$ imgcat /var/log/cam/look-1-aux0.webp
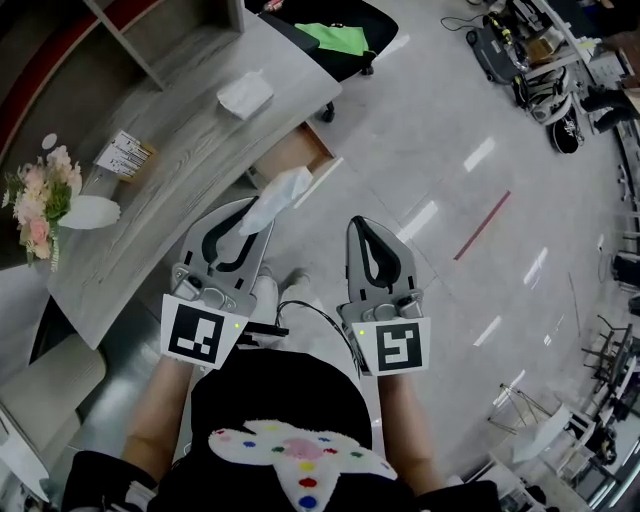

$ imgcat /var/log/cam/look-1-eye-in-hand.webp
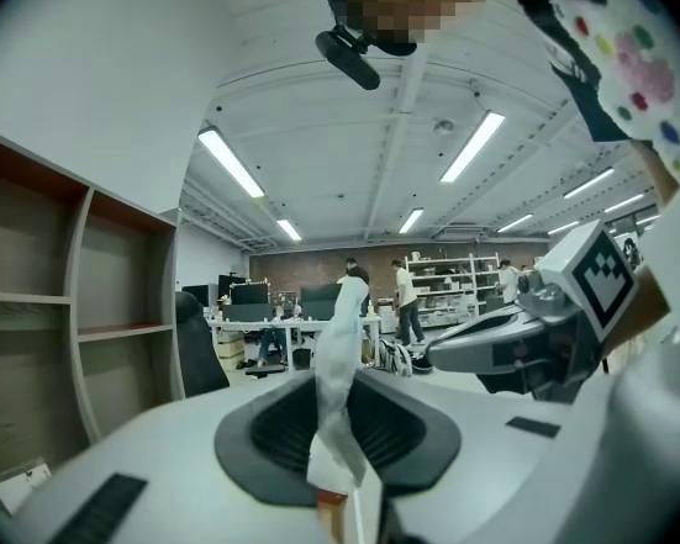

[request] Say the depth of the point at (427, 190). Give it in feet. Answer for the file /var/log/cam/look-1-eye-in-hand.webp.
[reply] 10.5
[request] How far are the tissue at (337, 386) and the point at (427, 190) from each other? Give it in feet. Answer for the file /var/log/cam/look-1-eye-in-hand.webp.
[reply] 12.7
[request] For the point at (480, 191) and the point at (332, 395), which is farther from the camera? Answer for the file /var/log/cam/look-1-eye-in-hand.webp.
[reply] point at (480, 191)
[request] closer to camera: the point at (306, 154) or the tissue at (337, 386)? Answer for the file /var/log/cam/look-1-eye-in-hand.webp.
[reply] tissue at (337, 386)
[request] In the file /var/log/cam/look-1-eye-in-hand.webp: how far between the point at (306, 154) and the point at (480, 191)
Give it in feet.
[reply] 10.4
